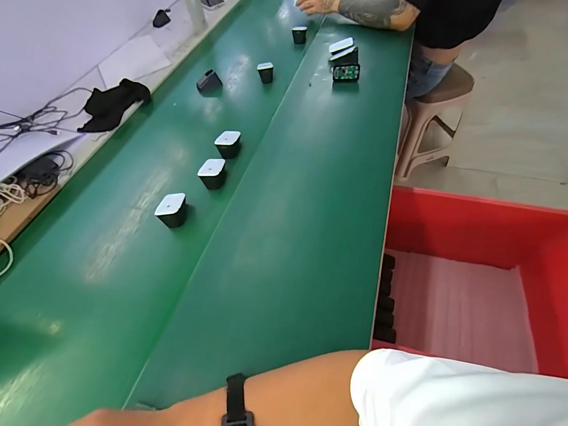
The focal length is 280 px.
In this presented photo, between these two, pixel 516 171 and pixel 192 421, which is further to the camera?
pixel 516 171

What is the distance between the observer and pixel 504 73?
1944 millimetres

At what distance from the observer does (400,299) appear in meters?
0.89

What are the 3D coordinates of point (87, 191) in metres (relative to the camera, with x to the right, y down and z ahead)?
(-0.430, -0.047, 0.618)

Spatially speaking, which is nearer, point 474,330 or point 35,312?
point 35,312

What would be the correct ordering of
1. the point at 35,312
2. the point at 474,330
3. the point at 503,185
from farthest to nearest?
1. the point at 503,185
2. the point at 474,330
3. the point at 35,312

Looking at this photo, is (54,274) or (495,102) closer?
(54,274)

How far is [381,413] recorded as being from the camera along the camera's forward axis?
0.853ft

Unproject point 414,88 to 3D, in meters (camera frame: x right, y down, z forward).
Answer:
(0.528, -0.503, 1.145)

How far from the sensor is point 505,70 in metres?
1.94

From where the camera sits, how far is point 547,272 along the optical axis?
0.72m

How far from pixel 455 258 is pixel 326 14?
90.2 centimetres

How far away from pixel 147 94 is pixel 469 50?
242.6 centimetres

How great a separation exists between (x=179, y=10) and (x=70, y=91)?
562mm

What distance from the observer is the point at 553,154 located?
1324 millimetres

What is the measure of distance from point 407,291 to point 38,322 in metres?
0.92

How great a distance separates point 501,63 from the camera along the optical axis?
6.507ft

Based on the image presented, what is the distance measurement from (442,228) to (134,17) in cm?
128.3

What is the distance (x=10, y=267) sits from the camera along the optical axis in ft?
1.74

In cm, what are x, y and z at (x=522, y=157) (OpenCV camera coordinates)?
(121.7, -28.1, 144.5)

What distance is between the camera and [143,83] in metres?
0.84

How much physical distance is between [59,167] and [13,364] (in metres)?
0.41

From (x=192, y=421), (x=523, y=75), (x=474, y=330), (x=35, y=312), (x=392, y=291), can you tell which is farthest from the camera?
(x=523, y=75)
